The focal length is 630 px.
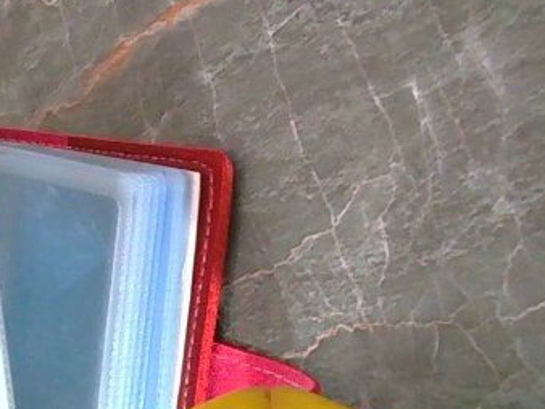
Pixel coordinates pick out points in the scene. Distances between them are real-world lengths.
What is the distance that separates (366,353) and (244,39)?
72 mm

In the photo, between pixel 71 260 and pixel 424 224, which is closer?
pixel 424 224

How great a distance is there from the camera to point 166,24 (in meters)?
0.15

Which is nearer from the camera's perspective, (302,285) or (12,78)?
(302,285)

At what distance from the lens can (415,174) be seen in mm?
115

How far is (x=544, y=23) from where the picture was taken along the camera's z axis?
103 mm

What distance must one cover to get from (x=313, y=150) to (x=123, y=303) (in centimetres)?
5.3

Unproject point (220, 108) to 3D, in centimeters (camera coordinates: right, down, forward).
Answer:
(-1.2, -2.2, 14.2)

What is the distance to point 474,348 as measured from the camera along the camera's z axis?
0.11m

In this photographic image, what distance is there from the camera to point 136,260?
137 millimetres

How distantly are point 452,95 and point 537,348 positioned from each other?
0.148 ft

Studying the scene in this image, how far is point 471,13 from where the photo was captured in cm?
11.0

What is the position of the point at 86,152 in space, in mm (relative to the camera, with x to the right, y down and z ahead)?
(-44, -12, 148)

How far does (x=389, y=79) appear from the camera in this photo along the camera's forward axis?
11.9 centimetres

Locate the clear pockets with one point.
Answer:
(60,316)

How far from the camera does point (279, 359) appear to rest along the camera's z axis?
13.1 cm

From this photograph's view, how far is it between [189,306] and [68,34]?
0.288 ft

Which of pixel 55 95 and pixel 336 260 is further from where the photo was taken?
pixel 55 95
